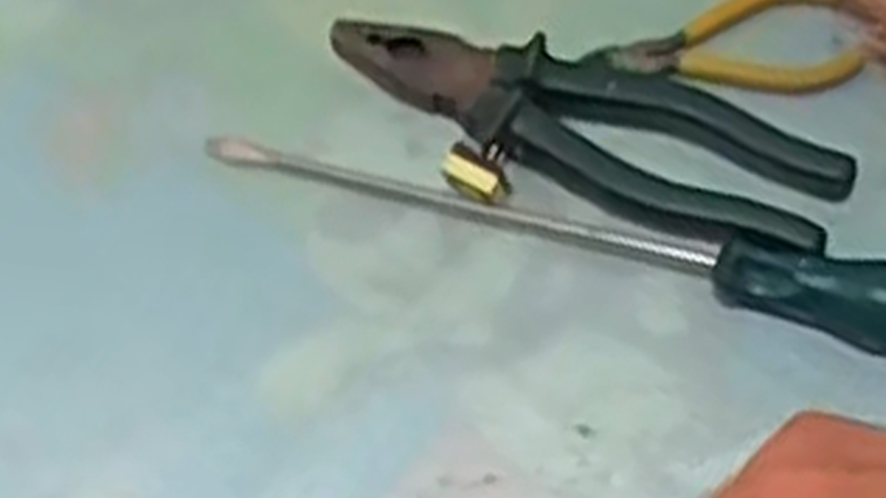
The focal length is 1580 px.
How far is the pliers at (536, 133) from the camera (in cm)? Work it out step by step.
Edges: (334, 24), (842, 198)
Real span parallel to the image plane ≈ 19.5 cm
Apparent span = √((842 − 334)² + (198 − 24)²) = 537 px
Depth = focal length × real span / apparent span = 1580 × 19.5 / 537 = 57.4 cm
